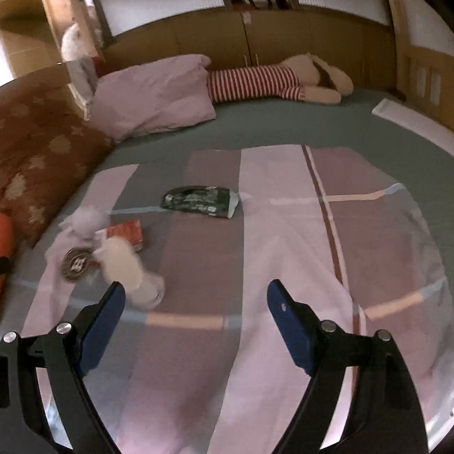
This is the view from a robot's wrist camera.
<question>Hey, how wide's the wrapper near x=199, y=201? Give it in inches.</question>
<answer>roughly 1.8 in</answer>
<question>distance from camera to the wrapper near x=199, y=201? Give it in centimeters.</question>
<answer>roughly 35.5 cm</answer>
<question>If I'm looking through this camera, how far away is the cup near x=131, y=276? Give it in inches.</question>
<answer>roughly 8.3 in</answer>
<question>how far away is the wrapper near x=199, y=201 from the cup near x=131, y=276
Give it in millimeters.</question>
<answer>roughly 186 mm</answer>
